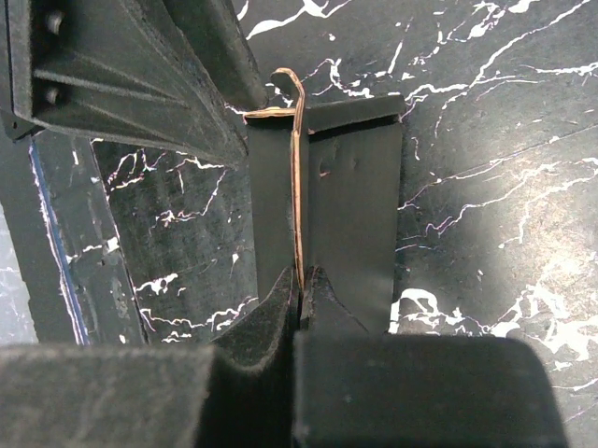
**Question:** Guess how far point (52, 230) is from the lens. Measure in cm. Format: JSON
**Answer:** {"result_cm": 35.4}

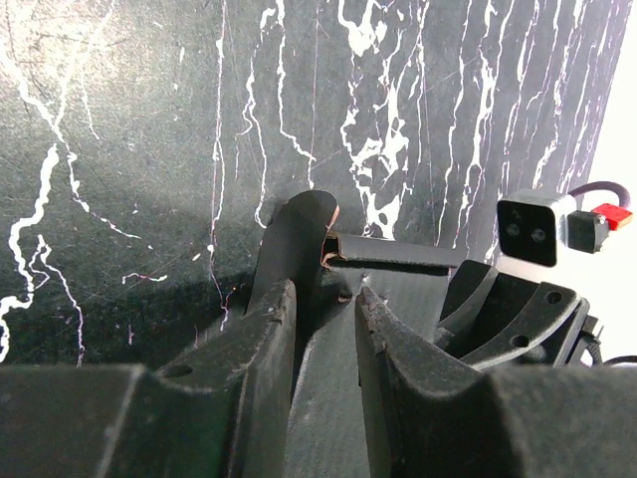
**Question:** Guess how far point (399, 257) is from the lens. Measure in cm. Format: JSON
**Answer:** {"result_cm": 16.9}

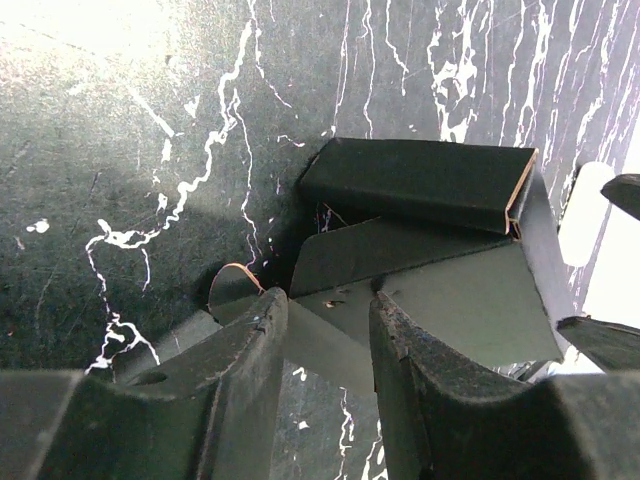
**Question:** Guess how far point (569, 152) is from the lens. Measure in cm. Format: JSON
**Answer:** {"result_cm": 39.7}

